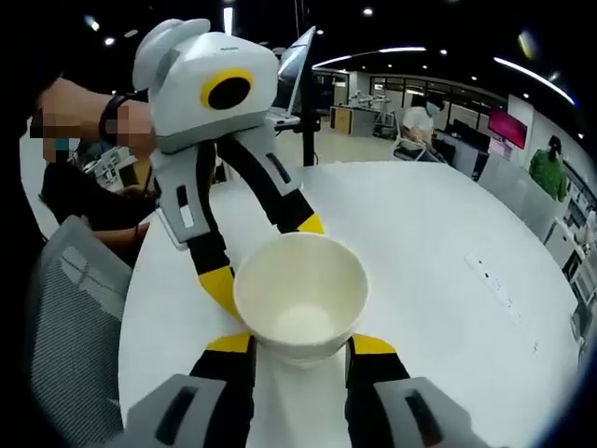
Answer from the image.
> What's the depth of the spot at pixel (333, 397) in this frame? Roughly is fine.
Roughly 14 cm.
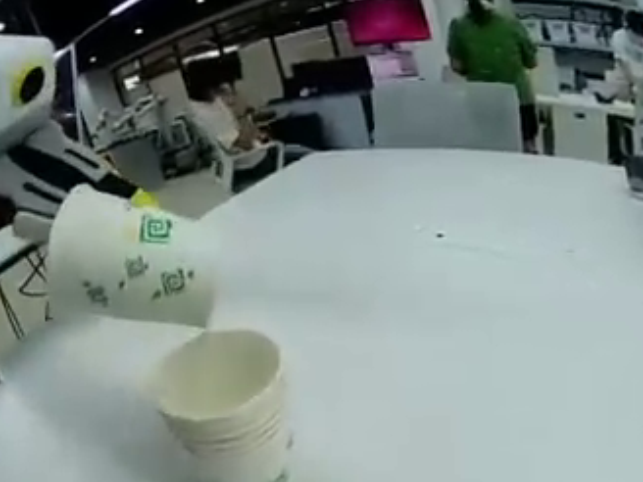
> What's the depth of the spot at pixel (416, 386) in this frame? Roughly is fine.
Roughly 33 cm.
